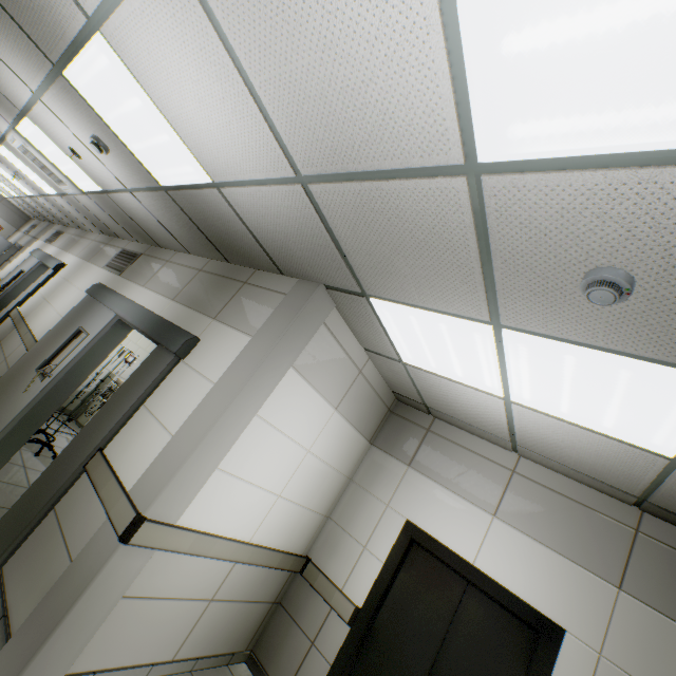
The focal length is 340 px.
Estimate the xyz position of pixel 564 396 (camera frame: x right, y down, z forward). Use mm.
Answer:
(1474, 381, 2199)

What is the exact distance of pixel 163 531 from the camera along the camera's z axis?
2400 millimetres

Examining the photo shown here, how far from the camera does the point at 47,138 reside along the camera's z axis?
403 cm

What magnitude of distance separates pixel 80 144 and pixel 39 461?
406 centimetres

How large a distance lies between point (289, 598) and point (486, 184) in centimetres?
439

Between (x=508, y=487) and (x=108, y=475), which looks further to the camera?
(x=508, y=487)

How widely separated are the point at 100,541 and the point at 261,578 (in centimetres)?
176

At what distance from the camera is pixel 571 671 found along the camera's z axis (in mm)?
2611

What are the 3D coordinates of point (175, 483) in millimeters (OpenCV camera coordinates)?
(-1148, 1028, 2393)

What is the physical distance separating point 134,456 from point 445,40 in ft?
10.4

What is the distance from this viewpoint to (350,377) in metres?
3.64

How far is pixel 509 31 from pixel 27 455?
248 inches

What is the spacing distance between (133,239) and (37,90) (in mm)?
2942

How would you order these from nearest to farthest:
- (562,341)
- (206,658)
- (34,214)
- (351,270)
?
(562,341) < (351,270) < (206,658) < (34,214)

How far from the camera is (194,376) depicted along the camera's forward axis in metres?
2.97

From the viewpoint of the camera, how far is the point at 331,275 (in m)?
2.69

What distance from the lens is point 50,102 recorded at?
3102mm

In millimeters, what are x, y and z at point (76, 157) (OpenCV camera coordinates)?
(-3074, -2118, 3975)

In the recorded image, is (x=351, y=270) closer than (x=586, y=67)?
No

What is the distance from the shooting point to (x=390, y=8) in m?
1.03

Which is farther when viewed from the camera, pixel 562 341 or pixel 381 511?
pixel 381 511

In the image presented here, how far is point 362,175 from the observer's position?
166 centimetres

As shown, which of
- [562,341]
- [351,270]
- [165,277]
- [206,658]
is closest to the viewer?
[562,341]
